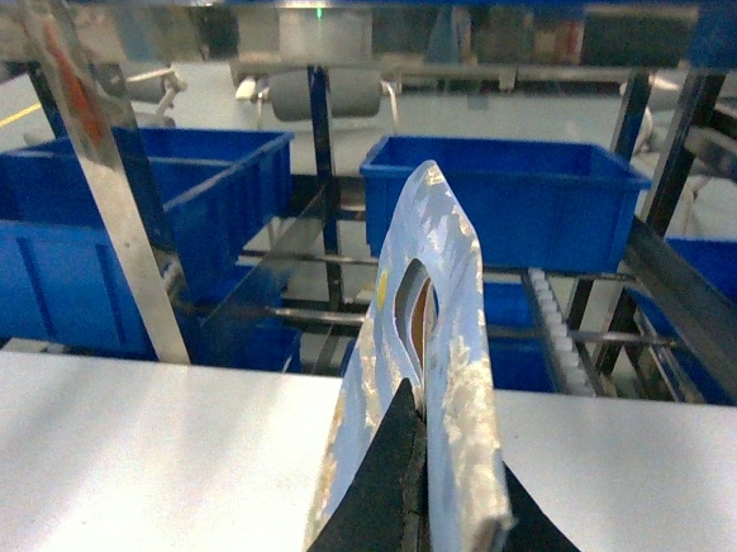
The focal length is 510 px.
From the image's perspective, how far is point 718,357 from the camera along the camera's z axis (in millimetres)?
659

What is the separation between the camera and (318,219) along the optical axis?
1.111 m

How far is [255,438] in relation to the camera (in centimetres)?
47.4

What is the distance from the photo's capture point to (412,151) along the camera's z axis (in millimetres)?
1086

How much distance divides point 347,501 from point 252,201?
93.5 cm

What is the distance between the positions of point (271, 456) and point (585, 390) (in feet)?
1.181

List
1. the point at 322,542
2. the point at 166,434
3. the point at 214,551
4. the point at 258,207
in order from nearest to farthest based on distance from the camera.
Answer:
the point at 322,542 → the point at 214,551 → the point at 166,434 → the point at 258,207

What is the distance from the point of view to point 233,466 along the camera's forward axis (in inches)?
17.82

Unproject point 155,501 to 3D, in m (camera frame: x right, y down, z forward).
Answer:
(-0.180, 0.192, 0.430)

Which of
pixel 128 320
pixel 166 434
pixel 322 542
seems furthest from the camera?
pixel 128 320

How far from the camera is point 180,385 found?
0.524 m

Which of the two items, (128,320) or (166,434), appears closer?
(166,434)

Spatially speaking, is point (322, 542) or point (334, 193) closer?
point (322, 542)

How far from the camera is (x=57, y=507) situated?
43.0 cm

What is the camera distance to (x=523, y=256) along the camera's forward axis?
0.871 metres

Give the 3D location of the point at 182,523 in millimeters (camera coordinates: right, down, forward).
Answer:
(-151, 202, 414)

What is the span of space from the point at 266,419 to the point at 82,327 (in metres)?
0.308

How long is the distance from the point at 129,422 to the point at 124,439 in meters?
0.020

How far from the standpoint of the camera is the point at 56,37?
0.354 meters

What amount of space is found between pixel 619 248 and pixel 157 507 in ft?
2.505

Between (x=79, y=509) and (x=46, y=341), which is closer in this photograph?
(x=79, y=509)

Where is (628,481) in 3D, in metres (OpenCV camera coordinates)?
(0.222, 0.176, 0.427)

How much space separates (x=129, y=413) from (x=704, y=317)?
2.456ft
